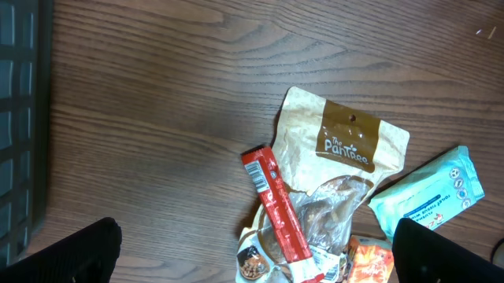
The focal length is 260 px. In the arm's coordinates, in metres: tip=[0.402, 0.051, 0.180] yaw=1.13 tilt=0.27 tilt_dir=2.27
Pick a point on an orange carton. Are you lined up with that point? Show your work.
Orange carton: at (370, 267)
Spot straight below the gripper: (232, 137)
Error right in the picture ≈ 0.164 m
Error up in the picture ≈ -0.157 m
Picture right, in the arm's axes = (cos(yaw), sin(yaw)) = (cos(1.13), sin(1.13)) = (0.427, 0.904)
Picture up, in the arm's axes = (-sin(yaw), cos(yaw)) = (-0.904, 0.427)
Move = error right * picture right + error up * picture up = 0.164 * (0.427, 0.904) + (-0.157) * (-0.904, 0.427) = (0.212, 0.081) m
Goal = tip + move = (0.402, 0.051) + (0.212, 0.081) = (0.614, 0.132) m
Distance to move = sqrt(0.212^2 + 0.081^2) = 0.227 m
Lined up (within 0.02 m)? 0.227 >= 0.02, so no
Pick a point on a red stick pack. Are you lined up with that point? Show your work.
Red stick pack: at (260, 161)
Spot straight below the gripper: (232, 137)
Error right in the picture ≈ 0.029 m
Error up in the picture ≈ -0.023 m
Picture right, in the arm's axes = (cos(yaw), sin(yaw)) = (cos(1.13), sin(1.13)) = (0.427, 0.904)
Picture up, in the arm's axes = (-sin(yaw), cos(yaw)) = (-0.904, 0.427)
Move = error right * picture right + error up * picture up = 0.029 * (0.427, 0.904) + (-0.023) * (-0.904, 0.427) = (0.033, 0.016) m
Goal = tip + move = (0.402, 0.051) + (0.033, 0.016) = (0.435, 0.067) m
Distance to move = sqrt(0.033^2 + 0.016^2) = 0.037 m
Lined up (within 0.02 m)? 0.037 >= 0.02, so no
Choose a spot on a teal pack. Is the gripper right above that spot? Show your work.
Teal pack: at (439, 189)
Spot straight below the gripper: (232, 137)
Error right in the picture ≈ 0.238 m
Error up in the picture ≈ -0.060 m
Picture right, in the arm's axes = (cos(yaw), sin(yaw)) = (cos(1.13), sin(1.13)) = (0.427, 0.904)
Picture up, in the arm's axes = (-sin(yaw), cos(yaw)) = (-0.904, 0.427)
Move = error right * picture right + error up * picture up = 0.238 * (0.427, 0.904) + (-0.060) * (-0.904, 0.427) = (0.156, 0.190) m
Goal = tip + move = (0.402, 0.051) + (0.156, 0.190) = (0.558, 0.241) m
Distance to move = sqrt(0.156^2 + 0.190^2) = 0.246 m
Lined up (within 0.02 m)? 0.246 >= 0.02, so no
